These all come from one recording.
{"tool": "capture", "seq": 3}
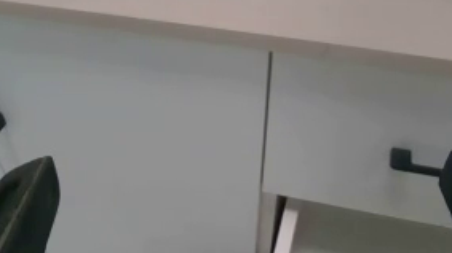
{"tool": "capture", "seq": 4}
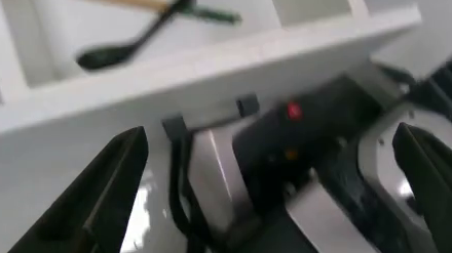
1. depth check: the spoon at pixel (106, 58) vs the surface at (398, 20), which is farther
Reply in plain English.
Checking the spoon at pixel (106, 58) against the surface at (398, 20), the farther from the camera turns out to be the spoon at pixel (106, 58).
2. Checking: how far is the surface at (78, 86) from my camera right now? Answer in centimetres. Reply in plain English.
In this image, the depth of the surface at (78, 86) is roughly 20.4 cm.
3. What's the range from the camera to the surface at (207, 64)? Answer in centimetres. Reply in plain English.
In this image, the depth of the surface at (207, 64) is roughly 22.4 cm.
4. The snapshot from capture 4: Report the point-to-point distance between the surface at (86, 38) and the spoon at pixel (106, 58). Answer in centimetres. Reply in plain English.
distance from the surface at (86, 38) to the spoon at pixel (106, 58) is roughly 3.0 cm
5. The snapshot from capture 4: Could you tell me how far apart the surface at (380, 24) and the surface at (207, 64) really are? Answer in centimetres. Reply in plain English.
The real-world distance between the surface at (380, 24) and the surface at (207, 64) is approximately 14.6 cm.
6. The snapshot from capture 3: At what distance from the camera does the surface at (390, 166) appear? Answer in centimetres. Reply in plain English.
Along the camera's viewing axis, the surface at (390, 166) is 56.4 cm out.
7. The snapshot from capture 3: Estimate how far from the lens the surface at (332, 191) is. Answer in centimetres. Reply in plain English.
Looking through the camera, the surface at (332, 191) is about 62.6 cm away.
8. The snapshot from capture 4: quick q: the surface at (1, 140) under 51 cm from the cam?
yes
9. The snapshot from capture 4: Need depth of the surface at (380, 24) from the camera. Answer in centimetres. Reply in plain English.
In camera coordinates, the surface at (380, 24) has a depth of 26.6 cm.
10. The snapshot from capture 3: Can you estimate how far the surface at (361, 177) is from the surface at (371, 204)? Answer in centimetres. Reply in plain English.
The distance from the surface at (371, 204) to the surface at (361, 177) is 4.8 cm.
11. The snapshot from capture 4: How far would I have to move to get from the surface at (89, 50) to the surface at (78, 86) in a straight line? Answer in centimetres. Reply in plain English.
The actual distance between the surface at (89, 50) and the surface at (78, 86) is close to 19.3 cm.
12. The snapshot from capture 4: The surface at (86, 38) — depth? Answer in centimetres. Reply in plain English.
In camera coordinates, the surface at (86, 38) has a depth of 38.0 cm.
